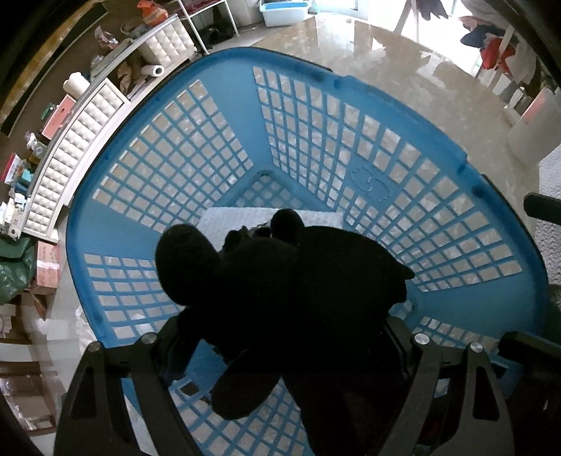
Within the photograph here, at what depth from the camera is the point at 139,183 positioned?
0.126m

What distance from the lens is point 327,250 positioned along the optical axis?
80 millimetres

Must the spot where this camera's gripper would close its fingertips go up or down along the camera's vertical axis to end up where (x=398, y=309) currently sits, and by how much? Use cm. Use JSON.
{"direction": "down", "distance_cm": 3.0}

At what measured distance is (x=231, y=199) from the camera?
0.205m

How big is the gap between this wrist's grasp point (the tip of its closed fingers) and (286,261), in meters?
0.062

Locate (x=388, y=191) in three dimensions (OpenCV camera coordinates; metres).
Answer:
(0.060, -0.025, 0.112)

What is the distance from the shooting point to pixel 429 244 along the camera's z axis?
110 mm

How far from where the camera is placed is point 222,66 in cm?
10.2

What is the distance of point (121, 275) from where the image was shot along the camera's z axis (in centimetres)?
11.0

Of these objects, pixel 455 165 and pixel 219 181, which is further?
pixel 219 181

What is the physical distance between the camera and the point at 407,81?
0.221 metres

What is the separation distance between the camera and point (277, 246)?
7.7 centimetres

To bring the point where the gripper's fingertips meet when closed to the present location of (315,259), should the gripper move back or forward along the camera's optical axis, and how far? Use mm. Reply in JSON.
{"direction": "back", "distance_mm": 53}

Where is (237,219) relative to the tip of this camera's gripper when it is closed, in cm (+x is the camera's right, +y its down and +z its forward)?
(-3.8, -4.8, 4.6)

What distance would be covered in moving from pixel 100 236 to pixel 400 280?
0.579 feet

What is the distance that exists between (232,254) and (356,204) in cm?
10.9

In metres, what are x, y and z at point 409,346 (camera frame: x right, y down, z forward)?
(0.047, 0.041, 0.062)

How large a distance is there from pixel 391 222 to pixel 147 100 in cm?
17.8

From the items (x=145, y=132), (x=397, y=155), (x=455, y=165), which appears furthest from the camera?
(x=145, y=132)

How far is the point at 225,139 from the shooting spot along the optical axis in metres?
0.157

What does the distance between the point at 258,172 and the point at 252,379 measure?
18.2 centimetres

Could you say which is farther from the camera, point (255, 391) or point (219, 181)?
point (219, 181)

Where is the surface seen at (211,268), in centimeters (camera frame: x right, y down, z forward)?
(-2.3, 1.1, 6.6)

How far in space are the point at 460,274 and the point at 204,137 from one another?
0.199 metres

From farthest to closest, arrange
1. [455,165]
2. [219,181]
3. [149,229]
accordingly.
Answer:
[219,181] > [149,229] > [455,165]

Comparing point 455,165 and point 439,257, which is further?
point 439,257

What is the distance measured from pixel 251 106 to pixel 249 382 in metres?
0.163
